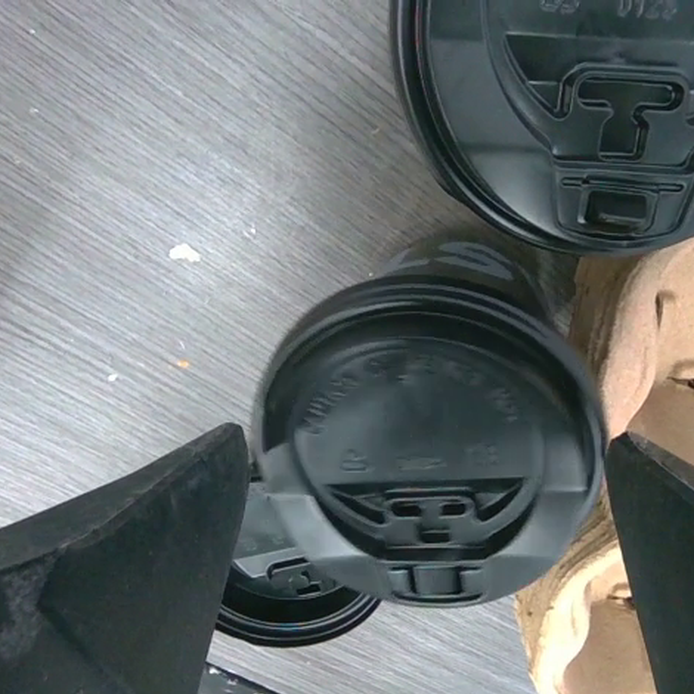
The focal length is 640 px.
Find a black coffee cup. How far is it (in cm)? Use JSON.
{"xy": [430, 439], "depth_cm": 13.5}
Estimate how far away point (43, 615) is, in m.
0.071
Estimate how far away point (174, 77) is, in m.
0.204
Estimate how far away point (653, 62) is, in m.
0.116
